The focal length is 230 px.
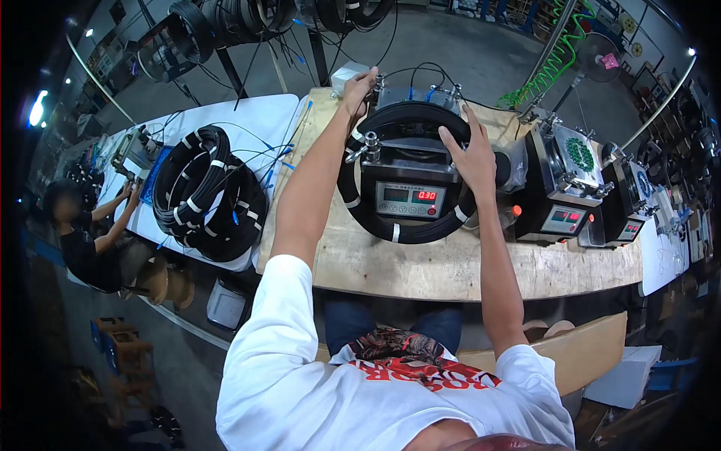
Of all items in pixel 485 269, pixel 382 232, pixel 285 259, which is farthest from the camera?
pixel 382 232

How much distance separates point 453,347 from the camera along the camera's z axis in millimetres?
597

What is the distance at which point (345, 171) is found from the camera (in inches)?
17.99

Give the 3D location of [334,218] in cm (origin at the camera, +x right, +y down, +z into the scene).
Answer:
(-11.6, 2.2, 64.3)

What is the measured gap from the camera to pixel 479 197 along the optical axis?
0.351 meters

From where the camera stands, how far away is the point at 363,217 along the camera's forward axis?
502 mm

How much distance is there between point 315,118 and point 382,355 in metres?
0.783

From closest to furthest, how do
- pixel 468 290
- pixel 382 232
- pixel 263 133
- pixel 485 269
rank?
pixel 485 269
pixel 382 232
pixel 468 290
pixel 263 133

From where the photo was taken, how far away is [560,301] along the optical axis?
3.797 feet

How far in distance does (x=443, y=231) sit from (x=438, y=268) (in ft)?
0.528

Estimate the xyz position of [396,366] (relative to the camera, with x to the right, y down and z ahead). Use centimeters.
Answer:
(3.6, 27.1, 33.2)

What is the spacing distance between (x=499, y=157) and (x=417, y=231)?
0.380 metres

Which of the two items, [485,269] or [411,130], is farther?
[411,130]

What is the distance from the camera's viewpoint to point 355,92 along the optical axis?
0.429 m

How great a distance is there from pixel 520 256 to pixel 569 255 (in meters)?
0.237

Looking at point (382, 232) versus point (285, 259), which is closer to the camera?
point (285, 259)

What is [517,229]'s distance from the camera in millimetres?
597

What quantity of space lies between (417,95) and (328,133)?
0.222 metres

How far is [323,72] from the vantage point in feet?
2.563

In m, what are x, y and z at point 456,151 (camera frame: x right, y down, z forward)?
(0.138, -0.101, 0.368)

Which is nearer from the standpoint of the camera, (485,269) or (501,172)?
(485,269)

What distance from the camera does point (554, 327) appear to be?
87.6cm

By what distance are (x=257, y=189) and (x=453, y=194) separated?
54.2 cm
